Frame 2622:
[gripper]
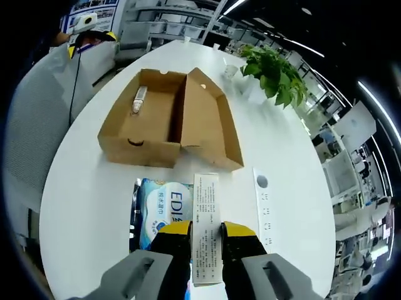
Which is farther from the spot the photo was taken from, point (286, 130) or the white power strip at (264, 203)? It's point (286, 130).
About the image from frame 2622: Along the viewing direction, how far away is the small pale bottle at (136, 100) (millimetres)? That's 305 mm.
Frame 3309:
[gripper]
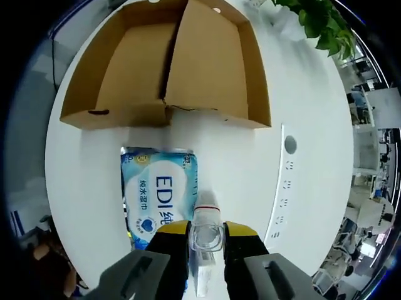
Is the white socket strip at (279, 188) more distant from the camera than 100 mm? Yep
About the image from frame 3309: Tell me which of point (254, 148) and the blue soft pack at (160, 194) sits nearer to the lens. I'd say the blue soft pack at (160, 194).
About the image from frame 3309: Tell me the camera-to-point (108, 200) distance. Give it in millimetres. That's 178 mm.
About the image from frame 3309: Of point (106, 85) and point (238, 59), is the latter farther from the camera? Yep
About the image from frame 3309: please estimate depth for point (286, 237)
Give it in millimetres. Roughly 263 mm from the viewpoint.
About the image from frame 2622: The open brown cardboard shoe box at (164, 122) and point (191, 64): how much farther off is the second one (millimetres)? The gap is 286 mm.
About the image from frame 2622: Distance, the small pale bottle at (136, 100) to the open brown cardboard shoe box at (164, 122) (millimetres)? Estimated: 110 mm.
